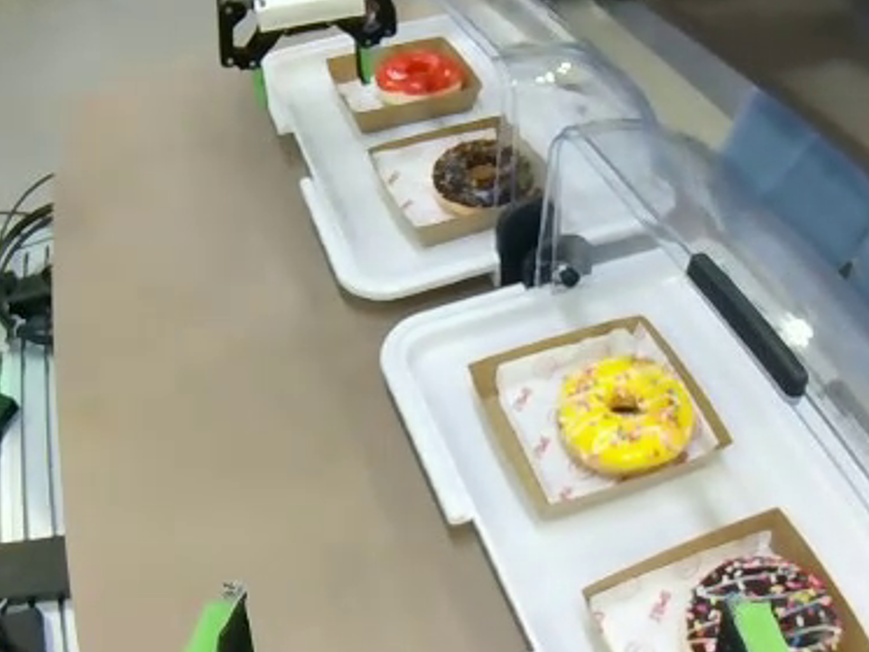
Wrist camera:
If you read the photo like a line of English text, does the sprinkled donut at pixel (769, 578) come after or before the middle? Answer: After.
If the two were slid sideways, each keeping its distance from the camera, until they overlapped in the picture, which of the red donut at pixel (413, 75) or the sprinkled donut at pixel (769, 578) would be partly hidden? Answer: The red donut.
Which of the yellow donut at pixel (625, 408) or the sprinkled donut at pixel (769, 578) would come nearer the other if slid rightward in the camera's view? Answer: The yellow donut.
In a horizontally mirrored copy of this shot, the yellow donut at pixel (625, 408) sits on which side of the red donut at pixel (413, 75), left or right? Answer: Left.
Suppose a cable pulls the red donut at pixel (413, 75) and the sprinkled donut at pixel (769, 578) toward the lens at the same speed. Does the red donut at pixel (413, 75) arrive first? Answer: No.
